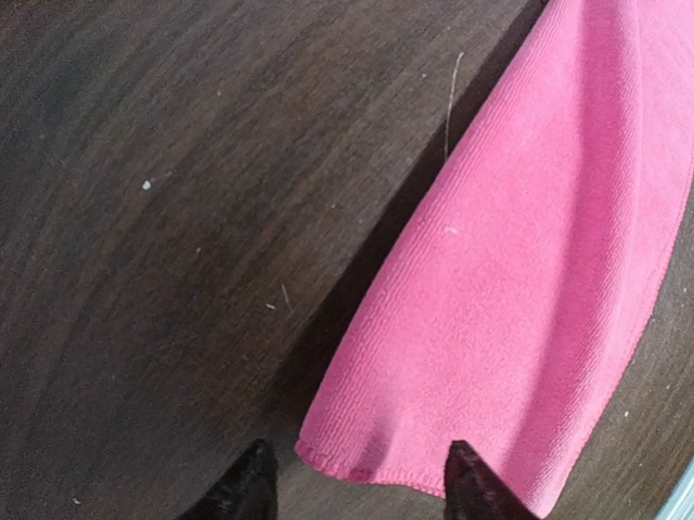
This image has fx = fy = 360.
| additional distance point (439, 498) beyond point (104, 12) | 4 cm. |
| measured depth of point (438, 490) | 12 cm. |
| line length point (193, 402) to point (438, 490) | 10 cm. |
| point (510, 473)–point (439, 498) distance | 3 cm. |
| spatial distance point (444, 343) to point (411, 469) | 5 cm. |
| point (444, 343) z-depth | 12 cm. |
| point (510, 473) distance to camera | 13 cm. |
